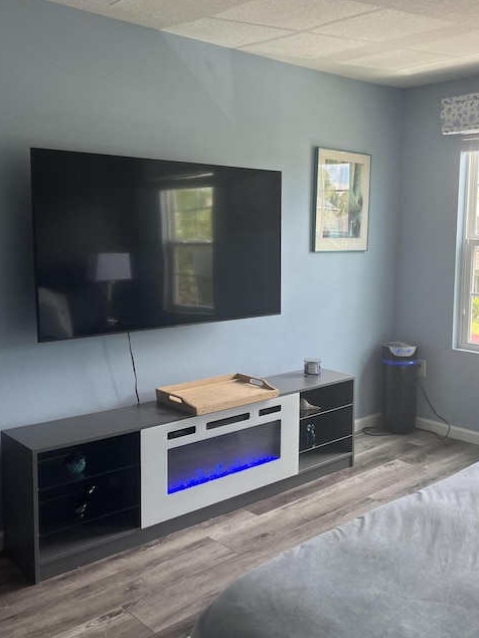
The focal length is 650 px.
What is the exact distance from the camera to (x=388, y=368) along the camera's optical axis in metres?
4.52

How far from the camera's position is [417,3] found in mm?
2748

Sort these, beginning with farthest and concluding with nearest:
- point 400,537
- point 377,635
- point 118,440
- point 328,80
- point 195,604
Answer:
1. point 328,80
2. point 118,440
3. point 195,604
4. point 400,537
5. point 377,635

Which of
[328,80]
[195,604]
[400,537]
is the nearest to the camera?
[400,537]

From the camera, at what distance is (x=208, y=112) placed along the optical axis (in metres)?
3.52

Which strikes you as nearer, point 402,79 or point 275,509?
point 275,509

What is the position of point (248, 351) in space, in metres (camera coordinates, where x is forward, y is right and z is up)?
(3.88, 0.05, -0.19)

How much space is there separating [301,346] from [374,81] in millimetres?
1890

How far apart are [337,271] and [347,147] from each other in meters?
0.84

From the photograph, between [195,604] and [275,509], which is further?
[275,509]

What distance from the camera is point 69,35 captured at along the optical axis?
9.65ft

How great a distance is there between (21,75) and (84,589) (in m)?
2.18

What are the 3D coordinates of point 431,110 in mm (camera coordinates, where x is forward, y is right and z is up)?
(4447, 1342, 1465)

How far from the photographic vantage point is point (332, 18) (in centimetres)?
299

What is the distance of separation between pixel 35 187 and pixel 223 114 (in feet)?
4.30

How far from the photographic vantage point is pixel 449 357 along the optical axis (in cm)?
452

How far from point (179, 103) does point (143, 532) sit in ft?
7.03

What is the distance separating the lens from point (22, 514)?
2.75 meters

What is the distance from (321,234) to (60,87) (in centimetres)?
190

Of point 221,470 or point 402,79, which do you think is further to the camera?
point 402,79

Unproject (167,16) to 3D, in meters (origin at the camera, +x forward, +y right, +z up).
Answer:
(3.00, -0.34, 1.42)

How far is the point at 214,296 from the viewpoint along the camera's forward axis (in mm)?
3431

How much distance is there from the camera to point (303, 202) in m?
4.07
